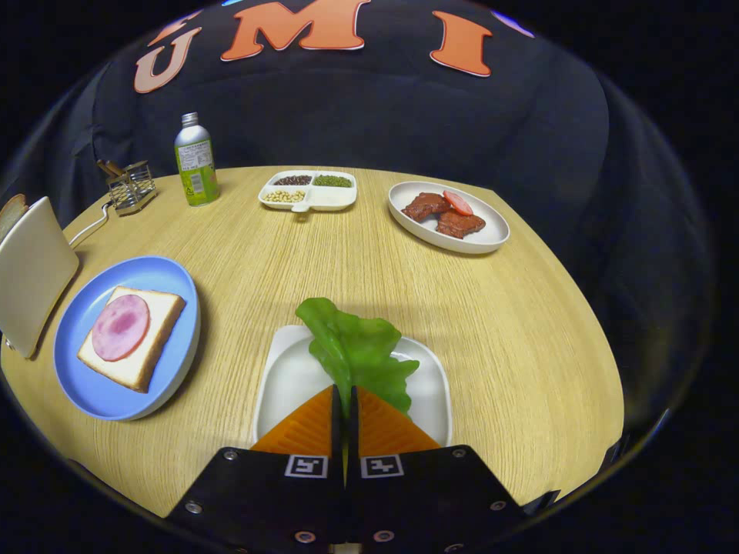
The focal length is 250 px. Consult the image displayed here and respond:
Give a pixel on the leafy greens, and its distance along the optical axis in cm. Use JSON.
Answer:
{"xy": [356, 350], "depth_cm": 16.8}

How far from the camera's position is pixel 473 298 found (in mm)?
268

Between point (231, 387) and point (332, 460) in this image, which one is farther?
point (231, 387)

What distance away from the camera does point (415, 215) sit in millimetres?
358

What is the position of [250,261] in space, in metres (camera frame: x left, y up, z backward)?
(0.135, 0.021, -0.266)

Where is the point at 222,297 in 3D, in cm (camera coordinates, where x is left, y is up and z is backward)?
(14.6, -2.2, -22.1)

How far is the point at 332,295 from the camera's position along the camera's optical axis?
0.806 feet

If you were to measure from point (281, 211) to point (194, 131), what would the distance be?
0.743 feet

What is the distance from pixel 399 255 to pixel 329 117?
47.2 cm

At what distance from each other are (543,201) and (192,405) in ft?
3.084

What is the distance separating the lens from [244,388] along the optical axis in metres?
0.158

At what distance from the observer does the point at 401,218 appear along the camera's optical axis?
1.119ft

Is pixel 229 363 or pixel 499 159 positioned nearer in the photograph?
pixel 229 363

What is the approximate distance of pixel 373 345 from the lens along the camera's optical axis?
17.3cm

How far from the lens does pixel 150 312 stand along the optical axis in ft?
0.531

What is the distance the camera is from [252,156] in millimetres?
563

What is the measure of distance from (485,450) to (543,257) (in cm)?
37.7

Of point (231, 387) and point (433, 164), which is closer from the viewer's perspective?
point (231, 387)
